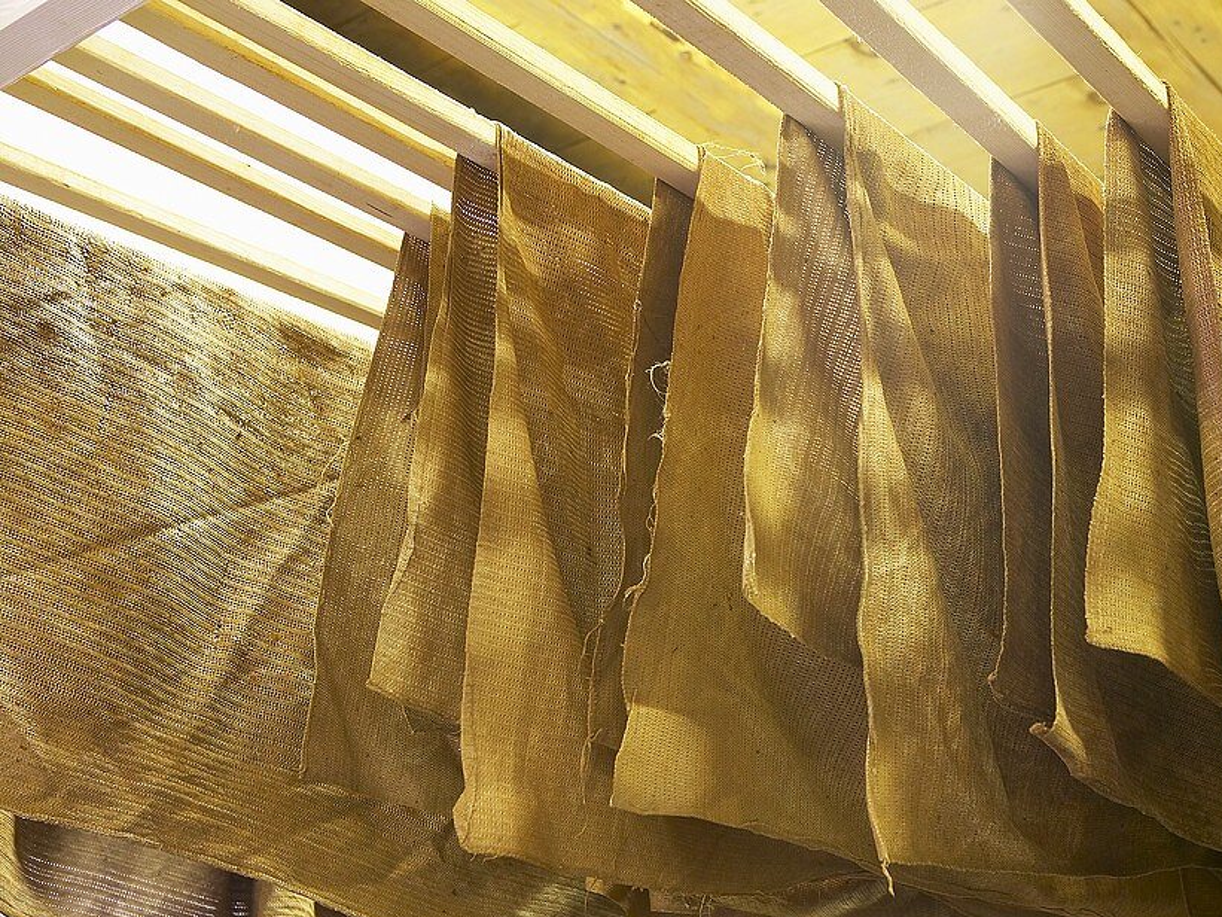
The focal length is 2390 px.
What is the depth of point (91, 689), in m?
3.989
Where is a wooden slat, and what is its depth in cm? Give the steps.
Pixel: (247, 133)
Opposite edges: (67, 51), (430, 225)
Apparent size = sqrt((430 - 67)^2 + (225 - 51)^2) = 403 px
True size: about 65.0 cm
Distance = focal length * true size / apparent size = 2390 * 65.0 / 403 = 385.5 cm
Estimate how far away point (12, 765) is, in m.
3.852
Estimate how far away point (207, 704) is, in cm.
418.4
